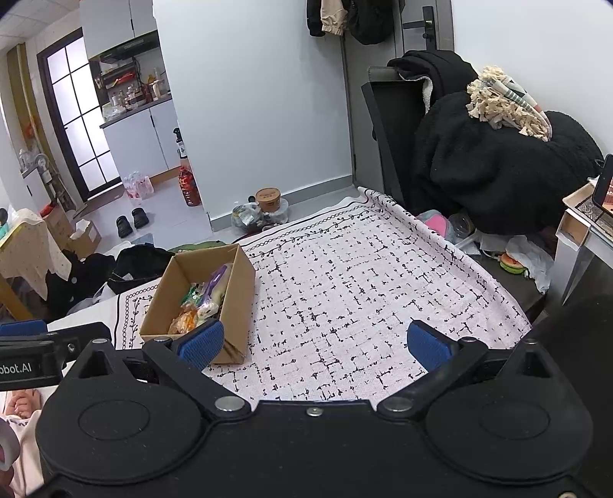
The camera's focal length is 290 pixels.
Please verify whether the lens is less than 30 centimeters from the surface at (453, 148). no
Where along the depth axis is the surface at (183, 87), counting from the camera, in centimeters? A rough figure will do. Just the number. 112
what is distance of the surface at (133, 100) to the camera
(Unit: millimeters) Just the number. 1927
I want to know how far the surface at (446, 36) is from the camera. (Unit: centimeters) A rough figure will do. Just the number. 69
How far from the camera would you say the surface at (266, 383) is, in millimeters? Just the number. 390
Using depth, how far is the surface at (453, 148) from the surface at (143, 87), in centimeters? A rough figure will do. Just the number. 280
